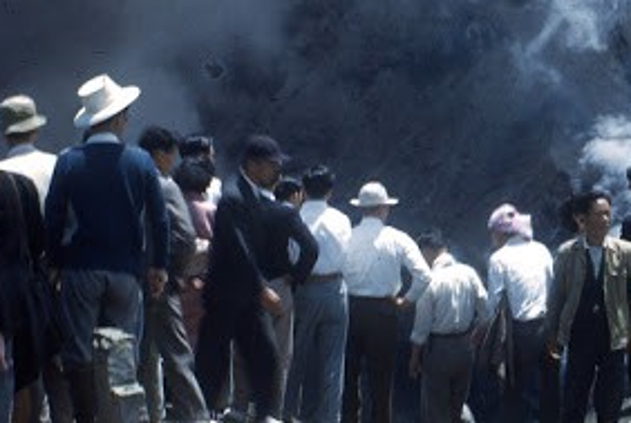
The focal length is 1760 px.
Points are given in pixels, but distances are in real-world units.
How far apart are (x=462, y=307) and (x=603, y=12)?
68.1ft

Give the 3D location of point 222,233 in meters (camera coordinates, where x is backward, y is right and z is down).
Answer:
(-11.93, -0.63, 0.15)

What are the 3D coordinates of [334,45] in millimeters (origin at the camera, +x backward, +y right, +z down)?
(-33339, 361, -3147)

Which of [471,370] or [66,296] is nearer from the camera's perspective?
[66,296]

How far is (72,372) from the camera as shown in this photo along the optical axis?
9.71 meters

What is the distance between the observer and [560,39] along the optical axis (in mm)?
32053

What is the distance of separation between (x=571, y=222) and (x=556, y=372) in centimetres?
127

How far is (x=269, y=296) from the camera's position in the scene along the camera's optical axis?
11.9 m

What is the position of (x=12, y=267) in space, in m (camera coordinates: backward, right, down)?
(-9.16, -1.56, 0.29)

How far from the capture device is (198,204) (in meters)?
12.5

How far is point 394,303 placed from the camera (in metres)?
13.8

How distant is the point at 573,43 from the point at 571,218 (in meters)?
19.8

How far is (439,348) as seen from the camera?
1344cm

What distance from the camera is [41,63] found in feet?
111

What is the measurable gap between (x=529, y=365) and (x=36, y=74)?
2169 cm

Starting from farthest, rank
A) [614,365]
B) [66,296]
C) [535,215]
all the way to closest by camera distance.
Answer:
1. [535,215]
2. [614,365]
3. [66,296]

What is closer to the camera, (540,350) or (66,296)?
(66,296)

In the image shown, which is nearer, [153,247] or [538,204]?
[153,247]

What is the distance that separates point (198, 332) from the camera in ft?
40.6

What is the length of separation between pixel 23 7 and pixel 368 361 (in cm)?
2218

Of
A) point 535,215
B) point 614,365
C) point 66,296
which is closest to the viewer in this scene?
point 66,296

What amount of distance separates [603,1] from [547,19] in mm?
1501

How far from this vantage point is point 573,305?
12.6m
